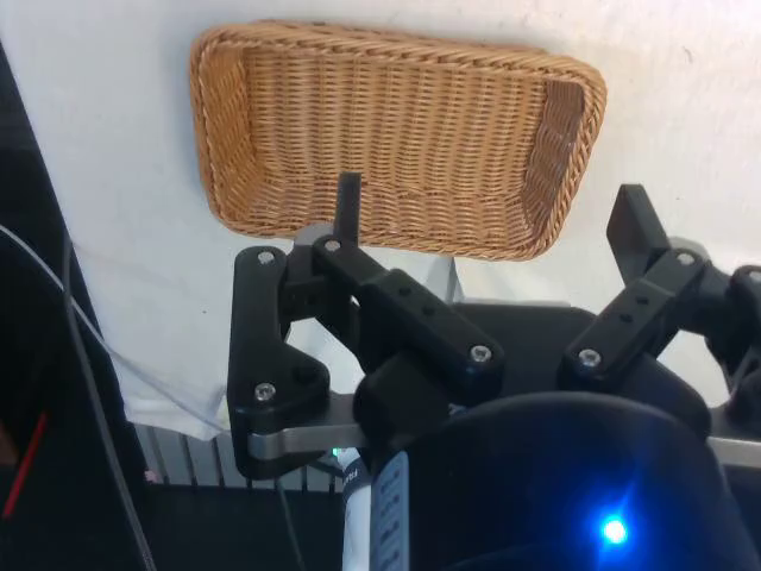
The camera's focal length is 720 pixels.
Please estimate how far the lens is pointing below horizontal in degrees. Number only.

45

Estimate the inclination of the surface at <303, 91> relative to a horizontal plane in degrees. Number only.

2

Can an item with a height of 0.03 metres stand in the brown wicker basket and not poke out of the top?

Yes.

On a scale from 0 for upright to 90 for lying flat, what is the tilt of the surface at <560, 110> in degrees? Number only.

22

